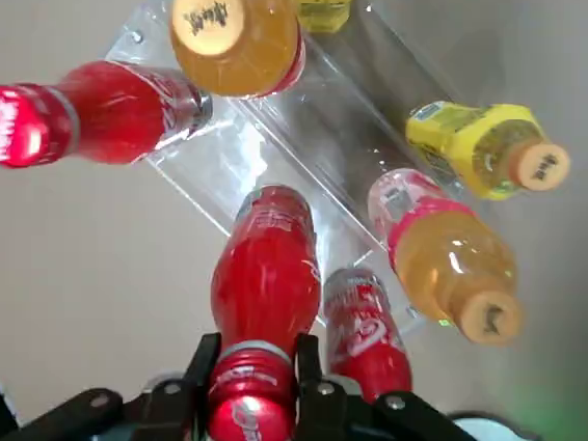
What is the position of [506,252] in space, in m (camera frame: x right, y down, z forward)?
(0.126, 0.019, 0.241)

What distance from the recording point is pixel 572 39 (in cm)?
41.7

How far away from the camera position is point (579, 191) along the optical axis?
46.4 cm

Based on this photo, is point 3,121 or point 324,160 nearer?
point 3,121

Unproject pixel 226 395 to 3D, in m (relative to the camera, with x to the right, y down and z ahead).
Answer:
(-0.019, 0.051, 0.115)

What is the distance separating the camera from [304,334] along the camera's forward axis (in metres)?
0.145

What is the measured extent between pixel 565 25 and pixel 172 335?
22.89 inches

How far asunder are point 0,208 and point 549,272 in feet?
2.265

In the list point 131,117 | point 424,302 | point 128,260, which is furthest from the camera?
point 128,260

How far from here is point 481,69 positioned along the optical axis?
0.429 meters

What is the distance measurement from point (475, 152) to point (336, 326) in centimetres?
15.2

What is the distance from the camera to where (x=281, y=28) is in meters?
0.204

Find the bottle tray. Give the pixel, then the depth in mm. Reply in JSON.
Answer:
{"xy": [313, 127], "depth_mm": 454}

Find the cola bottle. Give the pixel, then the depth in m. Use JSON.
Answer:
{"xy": [265, 280], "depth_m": 0.165}

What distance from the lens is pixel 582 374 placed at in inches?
21.16

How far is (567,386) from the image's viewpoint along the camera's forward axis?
0.545 m

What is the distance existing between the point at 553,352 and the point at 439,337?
148 millimetres

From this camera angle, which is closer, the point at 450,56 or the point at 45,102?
the point at 45,102

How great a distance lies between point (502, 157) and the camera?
26.2 centimetres
